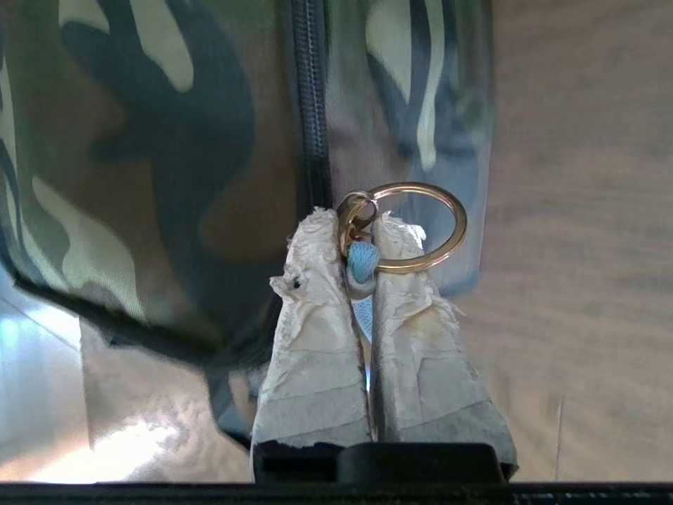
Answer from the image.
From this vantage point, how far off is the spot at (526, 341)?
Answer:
~26.9cm
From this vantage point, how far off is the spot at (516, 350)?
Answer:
~27.3cm
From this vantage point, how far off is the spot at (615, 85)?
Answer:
~22.5cm
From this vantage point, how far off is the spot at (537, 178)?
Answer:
~25.4cm
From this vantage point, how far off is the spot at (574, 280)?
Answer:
~24.9cm
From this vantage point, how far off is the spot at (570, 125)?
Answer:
~24.0cm
